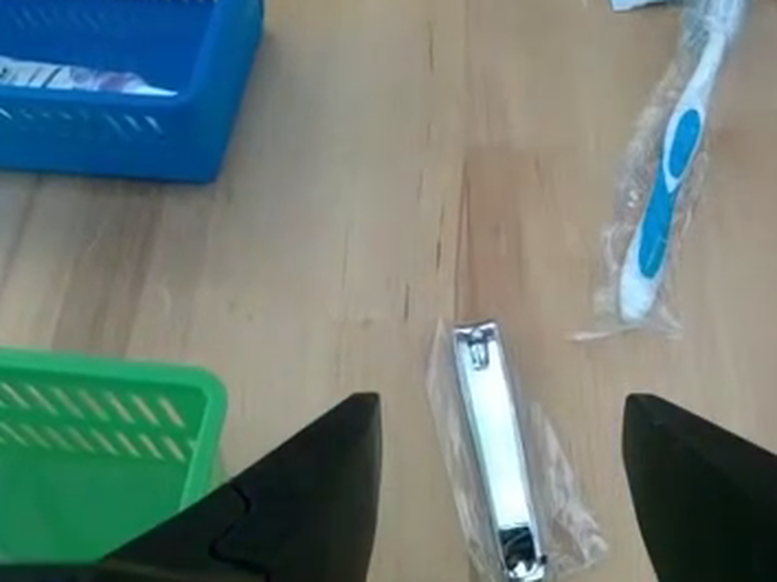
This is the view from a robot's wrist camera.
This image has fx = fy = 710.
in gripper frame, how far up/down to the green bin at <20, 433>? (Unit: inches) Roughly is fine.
Go 2 inches down.

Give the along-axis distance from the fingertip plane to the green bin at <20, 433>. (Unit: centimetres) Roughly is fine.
Approximately 8 centimetres.

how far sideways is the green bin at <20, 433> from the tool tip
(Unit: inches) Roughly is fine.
Around 5 inches to the left.

